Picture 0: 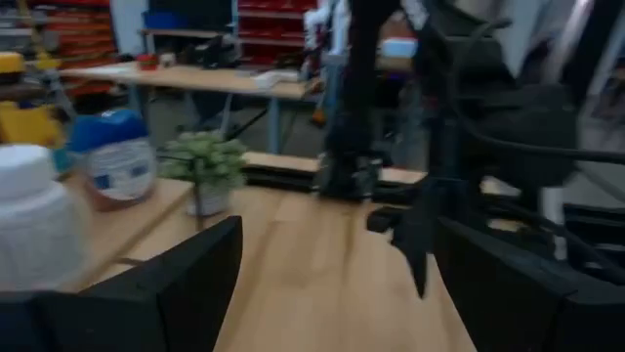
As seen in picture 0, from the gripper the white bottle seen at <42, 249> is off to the left.
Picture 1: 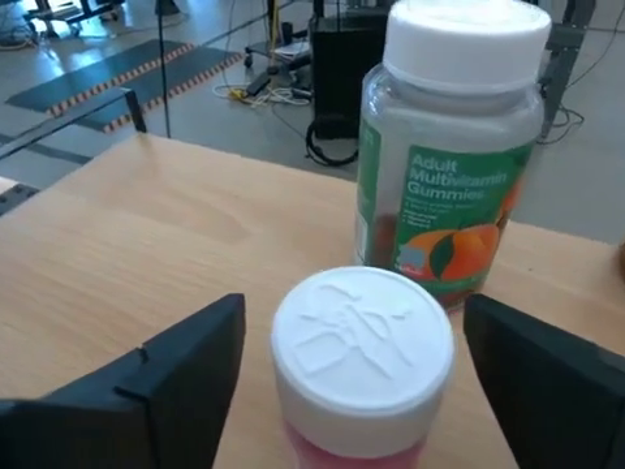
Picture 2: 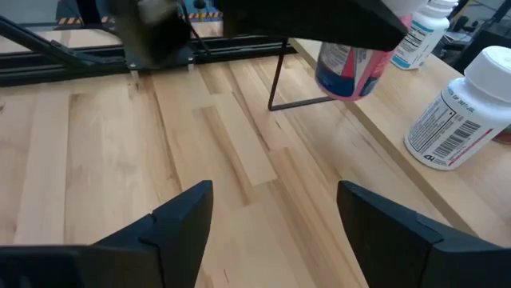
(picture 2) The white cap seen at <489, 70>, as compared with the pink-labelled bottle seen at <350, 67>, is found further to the right in the image.
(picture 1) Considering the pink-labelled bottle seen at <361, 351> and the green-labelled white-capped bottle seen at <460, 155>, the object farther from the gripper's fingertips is the green-labelled white-capped bottle.
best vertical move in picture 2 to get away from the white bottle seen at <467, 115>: down
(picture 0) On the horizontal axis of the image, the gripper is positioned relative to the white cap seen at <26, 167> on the right.
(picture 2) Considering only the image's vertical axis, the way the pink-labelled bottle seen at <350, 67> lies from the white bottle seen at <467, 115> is up.
